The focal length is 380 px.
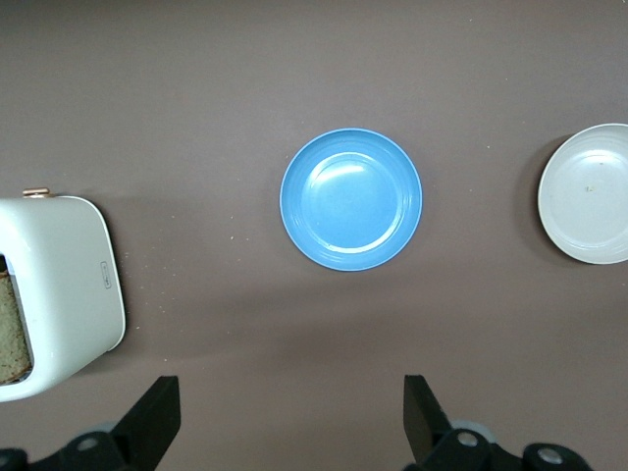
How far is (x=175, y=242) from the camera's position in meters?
0.557

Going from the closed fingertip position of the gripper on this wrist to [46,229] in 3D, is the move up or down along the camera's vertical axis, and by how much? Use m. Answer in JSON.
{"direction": "up", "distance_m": 0.074}

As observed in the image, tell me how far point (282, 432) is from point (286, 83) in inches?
20.58

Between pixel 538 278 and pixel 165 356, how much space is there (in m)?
0.575

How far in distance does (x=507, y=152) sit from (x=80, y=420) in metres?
0.761

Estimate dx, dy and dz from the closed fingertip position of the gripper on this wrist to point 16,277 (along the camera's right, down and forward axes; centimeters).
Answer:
(-30.7, -2.3, 23.3)

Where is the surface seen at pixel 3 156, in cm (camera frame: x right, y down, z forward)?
(-45.0, -11.9, 54.1)

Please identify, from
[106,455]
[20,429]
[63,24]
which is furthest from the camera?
[20,429]

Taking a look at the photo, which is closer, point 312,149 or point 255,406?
point 312,149

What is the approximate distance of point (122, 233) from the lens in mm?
554

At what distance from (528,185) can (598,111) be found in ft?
0.469

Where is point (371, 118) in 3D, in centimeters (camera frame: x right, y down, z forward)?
(7.7, -17.3, 54.1)

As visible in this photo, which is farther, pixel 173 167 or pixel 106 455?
pixel 173 167

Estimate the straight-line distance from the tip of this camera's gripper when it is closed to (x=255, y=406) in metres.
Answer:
0.471

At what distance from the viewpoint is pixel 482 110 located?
54.2 cm

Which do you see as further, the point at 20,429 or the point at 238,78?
the point at 20,429

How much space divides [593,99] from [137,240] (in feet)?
2.264

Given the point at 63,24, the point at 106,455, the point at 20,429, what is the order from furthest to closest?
the point at 20,429
the point at 63,24
the point at 106,455

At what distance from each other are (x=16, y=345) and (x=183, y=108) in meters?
0.353

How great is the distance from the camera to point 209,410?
585mm

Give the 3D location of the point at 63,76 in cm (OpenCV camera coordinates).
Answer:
(-35.8, -23.0, 53.1)

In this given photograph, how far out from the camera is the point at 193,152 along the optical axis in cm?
54.4

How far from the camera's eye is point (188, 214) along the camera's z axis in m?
0.553

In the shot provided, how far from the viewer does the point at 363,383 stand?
0.581 m

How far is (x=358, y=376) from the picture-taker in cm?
58.0

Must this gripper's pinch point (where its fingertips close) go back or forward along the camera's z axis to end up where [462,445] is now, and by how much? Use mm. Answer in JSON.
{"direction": "back", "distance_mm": 64}

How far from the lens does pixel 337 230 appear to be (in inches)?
21.65
